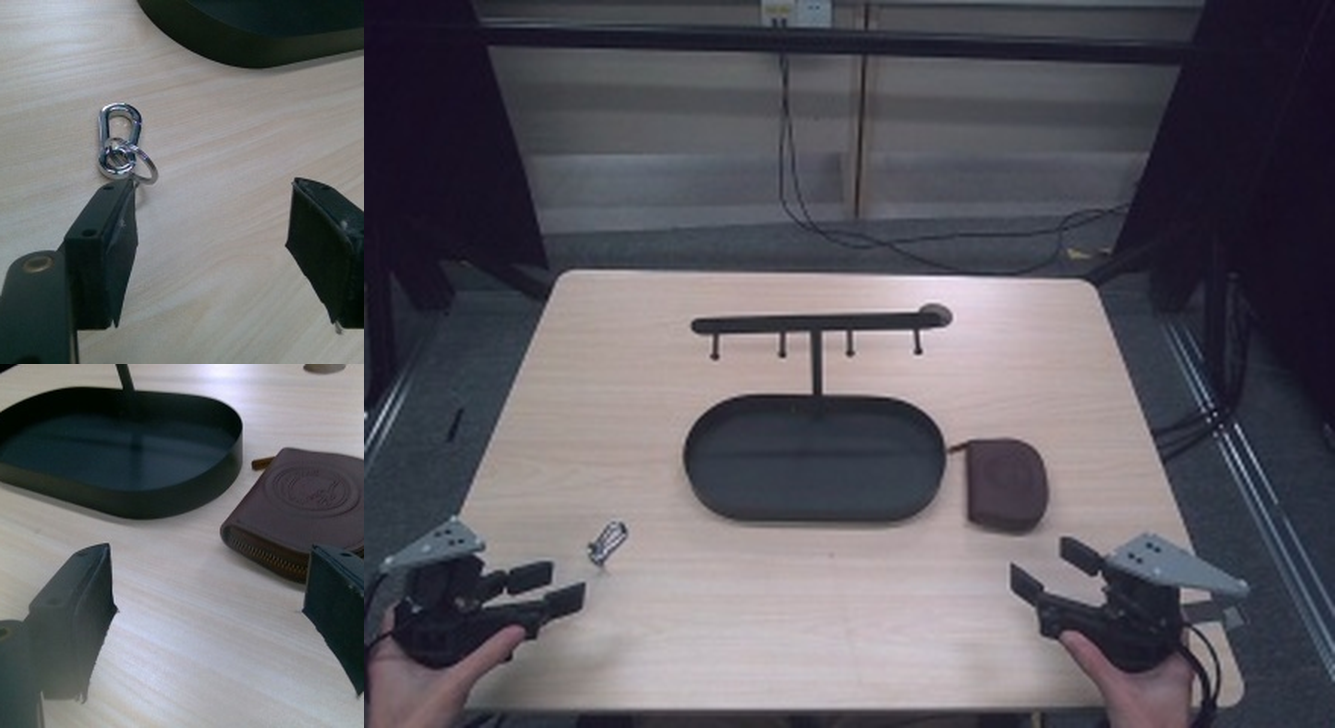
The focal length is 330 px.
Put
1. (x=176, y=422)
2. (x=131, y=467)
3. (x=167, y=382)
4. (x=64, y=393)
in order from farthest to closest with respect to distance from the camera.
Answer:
1. (x=167, y=382)
2. (x=64, y=393)
3. (x=176, y=422)
4. (x=131, y=467)

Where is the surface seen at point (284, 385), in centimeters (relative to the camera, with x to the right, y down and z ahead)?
(11.9, -18.5, 38.0)

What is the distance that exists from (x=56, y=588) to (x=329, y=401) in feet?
1.188

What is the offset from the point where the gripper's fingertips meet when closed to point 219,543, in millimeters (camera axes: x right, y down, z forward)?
(18, -8, 119)

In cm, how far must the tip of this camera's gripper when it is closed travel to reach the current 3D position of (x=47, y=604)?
5.8

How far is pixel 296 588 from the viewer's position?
0.198 m

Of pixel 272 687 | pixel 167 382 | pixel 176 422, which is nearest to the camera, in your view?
pixel 272 687

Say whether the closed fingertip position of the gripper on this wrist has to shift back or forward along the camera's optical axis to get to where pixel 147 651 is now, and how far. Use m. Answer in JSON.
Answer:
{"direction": "forward", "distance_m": 0.073}

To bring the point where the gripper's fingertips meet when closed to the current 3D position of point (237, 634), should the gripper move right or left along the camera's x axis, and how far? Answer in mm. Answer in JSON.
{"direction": "right", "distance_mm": 23}

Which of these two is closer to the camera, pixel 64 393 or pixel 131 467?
pixel 131 467

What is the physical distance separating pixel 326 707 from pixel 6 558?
23.6 cm

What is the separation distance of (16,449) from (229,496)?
26.2cm

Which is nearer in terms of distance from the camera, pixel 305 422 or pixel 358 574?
pixel 358 574

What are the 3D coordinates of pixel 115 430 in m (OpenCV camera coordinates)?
(-0.073, -0.129, 0.366)

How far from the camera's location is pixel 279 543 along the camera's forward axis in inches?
7.48

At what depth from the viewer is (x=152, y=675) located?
17.6cm

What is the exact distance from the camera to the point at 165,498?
0.805ft

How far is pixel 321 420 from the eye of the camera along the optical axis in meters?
0.320

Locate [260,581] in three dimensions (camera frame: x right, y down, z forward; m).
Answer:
(0.049, 0.022, 0.205)

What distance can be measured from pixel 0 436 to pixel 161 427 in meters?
0.190

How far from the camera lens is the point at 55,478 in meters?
0.274

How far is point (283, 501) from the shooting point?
0.700 feet

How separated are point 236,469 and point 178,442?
0.083m

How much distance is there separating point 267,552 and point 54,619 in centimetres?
15.4

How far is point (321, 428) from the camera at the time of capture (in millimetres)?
312

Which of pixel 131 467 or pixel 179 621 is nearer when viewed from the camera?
pixel 179 621

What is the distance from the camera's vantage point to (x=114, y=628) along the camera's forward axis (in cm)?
19.8
